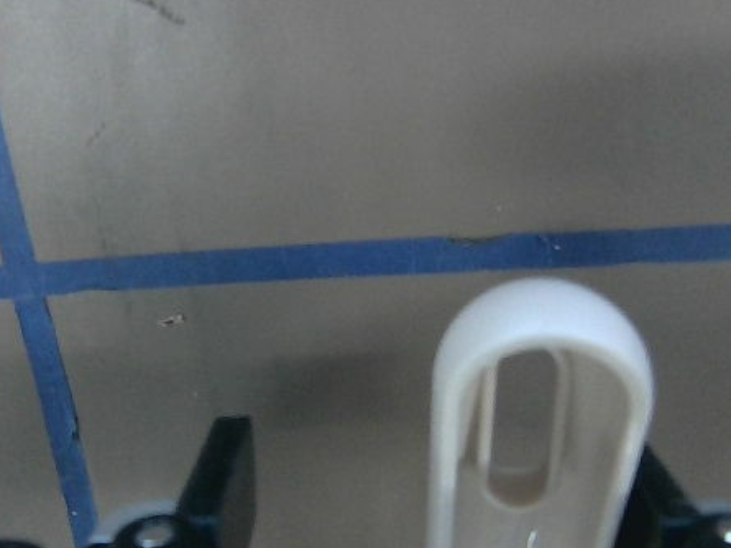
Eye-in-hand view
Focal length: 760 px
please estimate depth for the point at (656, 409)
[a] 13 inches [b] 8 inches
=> [b]
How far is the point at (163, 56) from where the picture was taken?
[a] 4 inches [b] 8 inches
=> [b]
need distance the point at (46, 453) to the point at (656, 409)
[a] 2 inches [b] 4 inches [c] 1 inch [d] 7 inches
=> [d]
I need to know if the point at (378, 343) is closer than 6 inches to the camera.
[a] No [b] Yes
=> [a]
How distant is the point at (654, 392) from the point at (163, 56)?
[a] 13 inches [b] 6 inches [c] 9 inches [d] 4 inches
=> [b]
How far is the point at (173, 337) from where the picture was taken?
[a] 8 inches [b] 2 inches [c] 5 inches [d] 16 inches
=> [a]
